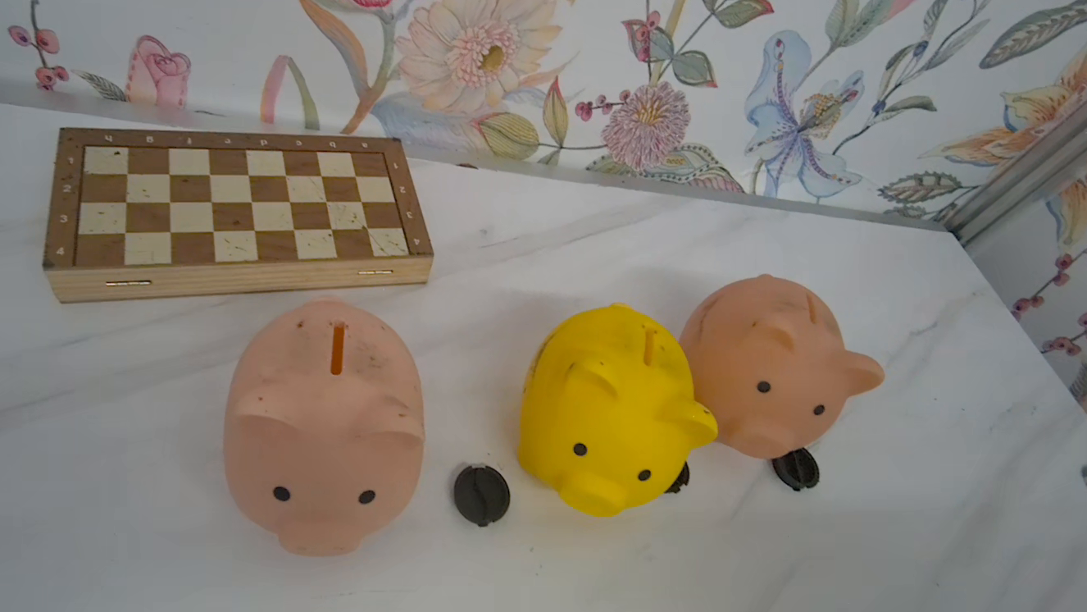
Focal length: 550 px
> Which is farther from the spot the photo was taken from, the chessboard seen at [181, 212] or the yellow piggy bank seen at [612, 417]?
A) the chessboard
B) the yellow piggy bank
A
> Range to the peach-pink piggy bank seen at [323, 431]?
A) 0.856 meters
B) 0.446 meters
C) 0.232 meters
C
> I need the width of the peach-pink piggy bank seen at [323, 431].
A) 0.337 meters
B) 0.168 meters
C) 0.084 meters
C
